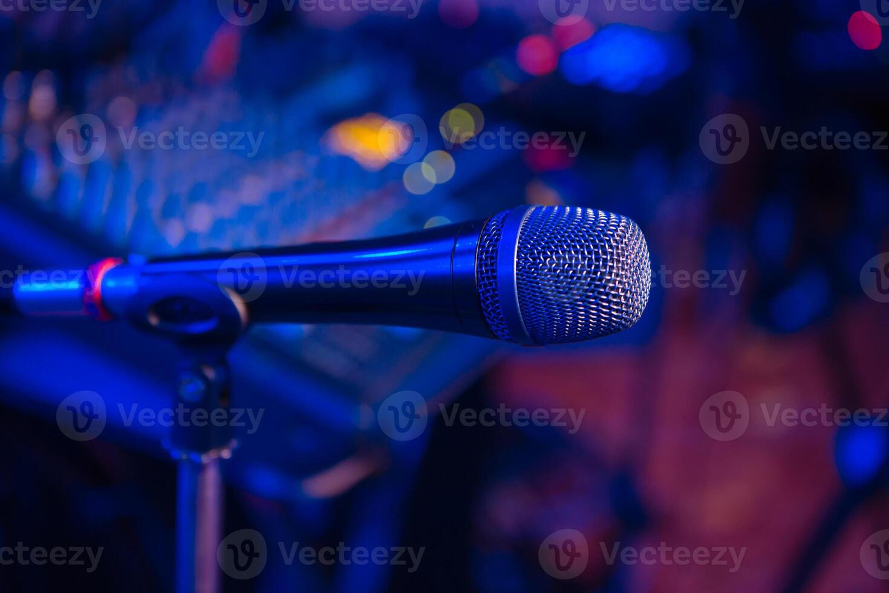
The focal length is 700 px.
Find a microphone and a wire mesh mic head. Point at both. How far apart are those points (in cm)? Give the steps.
Microphone: at (382, 282), depth ≈ 24.7 cm
Wire mesh mic head: at (560, 274), depth ≈ 24.1 cm
Gap across the image ≈ 6.2 cm
Depth gap = 24.7 − 24.1 = 0.6 cm
Straight-line distance = √(gap across the image² + depth gap²) = √(6.2² + 0.6²) = 6.2 cm
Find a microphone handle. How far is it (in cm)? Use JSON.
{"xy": [285, 284], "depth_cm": 25.7}
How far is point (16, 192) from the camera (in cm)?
38.6
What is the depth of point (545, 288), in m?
0.239
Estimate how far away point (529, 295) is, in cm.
23.7
